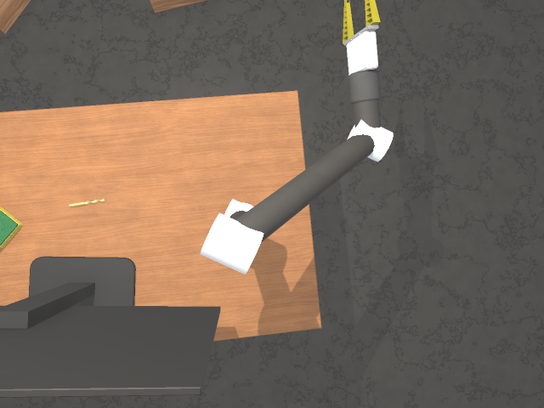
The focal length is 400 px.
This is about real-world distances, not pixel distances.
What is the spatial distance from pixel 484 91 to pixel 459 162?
35.9cm

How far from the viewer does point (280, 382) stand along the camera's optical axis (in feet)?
5.68

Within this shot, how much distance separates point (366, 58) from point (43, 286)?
0.80 metres

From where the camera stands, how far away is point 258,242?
526 mm

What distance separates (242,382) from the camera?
171.9 cm

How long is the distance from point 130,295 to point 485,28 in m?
1.94

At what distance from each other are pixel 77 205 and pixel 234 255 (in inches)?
20.15

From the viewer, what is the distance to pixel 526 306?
183.0cm

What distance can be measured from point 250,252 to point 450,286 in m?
1.57

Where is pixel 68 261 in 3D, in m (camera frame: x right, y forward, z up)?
(-0.438, 0.855, -0.123)

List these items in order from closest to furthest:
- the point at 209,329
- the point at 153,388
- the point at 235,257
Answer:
the point at 153,388
the point at 235,257
the point at 209,329

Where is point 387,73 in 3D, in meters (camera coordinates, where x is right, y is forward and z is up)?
(0.528, 1.824, 0.598)

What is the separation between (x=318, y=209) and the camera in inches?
69.86

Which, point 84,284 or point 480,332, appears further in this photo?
point 480,332

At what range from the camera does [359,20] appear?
5.983 feet

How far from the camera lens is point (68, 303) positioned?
726 millimetres

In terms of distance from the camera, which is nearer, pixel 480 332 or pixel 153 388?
pixel 153 388

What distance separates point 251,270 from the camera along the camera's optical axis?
0.89 meters

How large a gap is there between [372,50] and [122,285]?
690 millimetres

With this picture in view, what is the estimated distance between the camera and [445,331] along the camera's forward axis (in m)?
1.80

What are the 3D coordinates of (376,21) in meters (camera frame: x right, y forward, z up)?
(0.177, 0.674, 0.309)

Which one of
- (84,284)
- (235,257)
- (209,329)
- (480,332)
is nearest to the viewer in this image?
(235,257)

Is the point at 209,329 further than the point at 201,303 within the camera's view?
No
